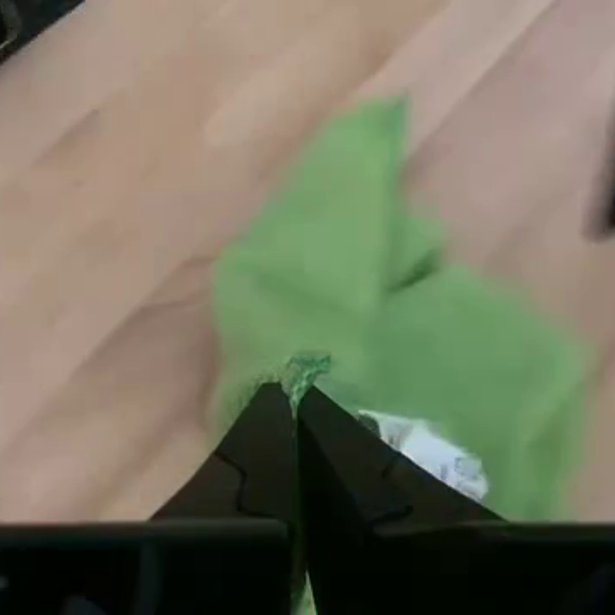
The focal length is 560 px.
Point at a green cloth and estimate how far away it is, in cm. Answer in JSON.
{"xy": [342, 289], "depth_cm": 24.9}
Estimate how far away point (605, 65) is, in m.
0.325
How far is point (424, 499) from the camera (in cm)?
6.3
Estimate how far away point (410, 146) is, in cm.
29.5
